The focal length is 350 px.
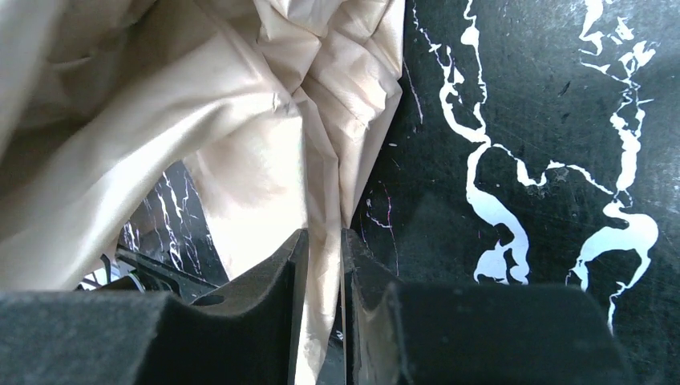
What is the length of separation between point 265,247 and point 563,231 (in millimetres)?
129

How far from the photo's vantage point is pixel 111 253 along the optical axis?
539mm

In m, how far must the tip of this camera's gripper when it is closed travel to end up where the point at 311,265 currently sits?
0.03

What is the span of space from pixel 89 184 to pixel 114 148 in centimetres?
1.6

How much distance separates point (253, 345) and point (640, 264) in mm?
133

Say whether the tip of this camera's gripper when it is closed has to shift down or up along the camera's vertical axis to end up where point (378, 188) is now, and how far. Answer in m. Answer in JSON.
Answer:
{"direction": "up", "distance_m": 0.021}

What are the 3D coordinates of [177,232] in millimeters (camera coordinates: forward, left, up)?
(370, 174, -39)

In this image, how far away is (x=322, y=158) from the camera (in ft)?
0.51

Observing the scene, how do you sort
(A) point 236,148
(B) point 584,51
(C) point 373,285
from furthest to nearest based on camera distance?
(A) point 236,148 > (B) point 584,51 > (C) point 373,285

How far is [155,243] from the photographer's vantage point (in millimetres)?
422

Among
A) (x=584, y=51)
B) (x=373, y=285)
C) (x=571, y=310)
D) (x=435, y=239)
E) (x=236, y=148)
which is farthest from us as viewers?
(x=435, y=239)

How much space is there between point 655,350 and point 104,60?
23.0 cm

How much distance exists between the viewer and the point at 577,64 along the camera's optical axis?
0.12 metres

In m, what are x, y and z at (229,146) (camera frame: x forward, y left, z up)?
(0.145, 0.046, 0.021)

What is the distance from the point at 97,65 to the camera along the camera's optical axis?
12.8 cm

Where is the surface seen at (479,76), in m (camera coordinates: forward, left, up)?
(0.137, -0.055, 0.047)

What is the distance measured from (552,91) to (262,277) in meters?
0.12

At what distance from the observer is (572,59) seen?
0.12 meters

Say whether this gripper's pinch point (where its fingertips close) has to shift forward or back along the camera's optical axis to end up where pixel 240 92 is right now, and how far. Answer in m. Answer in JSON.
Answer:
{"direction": "back", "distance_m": 0.025}

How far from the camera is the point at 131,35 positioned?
0.436 ft

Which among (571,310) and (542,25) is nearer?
(571,310)

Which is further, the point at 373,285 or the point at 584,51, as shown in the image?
the point at 584,51

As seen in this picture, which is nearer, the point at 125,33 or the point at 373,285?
the point at 373,285

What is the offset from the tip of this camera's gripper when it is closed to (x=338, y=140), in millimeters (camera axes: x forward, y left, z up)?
(7, -7, 42)

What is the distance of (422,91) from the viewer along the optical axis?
0.15 m

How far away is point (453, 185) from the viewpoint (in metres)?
0.16

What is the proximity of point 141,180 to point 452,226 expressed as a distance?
0.13m
